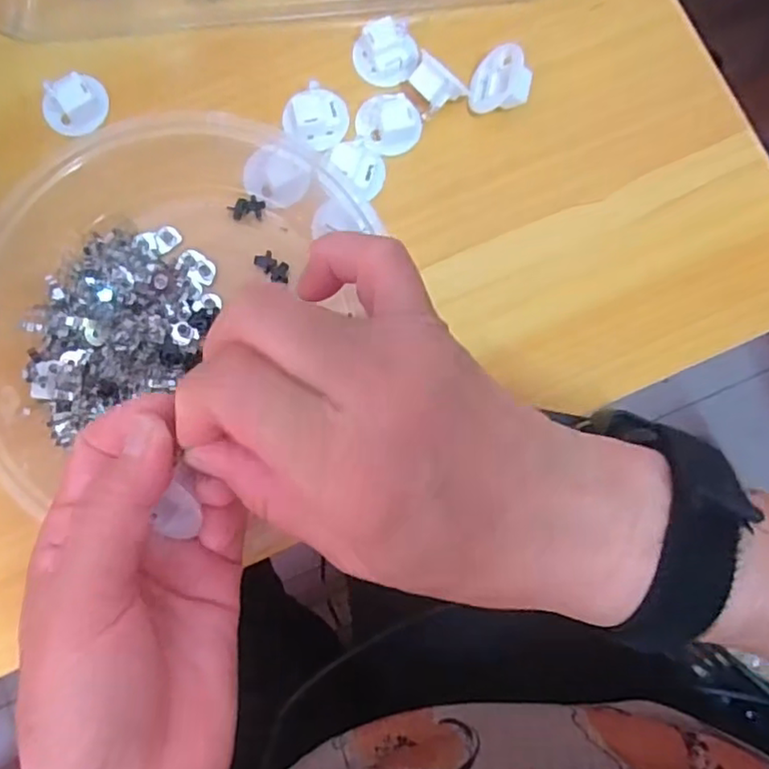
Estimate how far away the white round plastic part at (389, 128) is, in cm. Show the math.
Endpoints: (355, 125), (423, 125)
True size ≈ 3.4 cm
Apparent size = 423 - 355 = 68 px
Focal length ≈ 640 px
Depth = focal length × true size / apparent size = 640 × 3.4 / 68 = 32.0 cm
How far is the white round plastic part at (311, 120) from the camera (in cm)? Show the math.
Endpoints: (288, 100), (345, 135)
True size ≈ 3.3 cm
Apparent size = √((345 - 288)² + (135 - 100)²) = 67 px
Depth = focal length × true size / apparent size = 640 × 3.3 / 67 = 31.5 cm
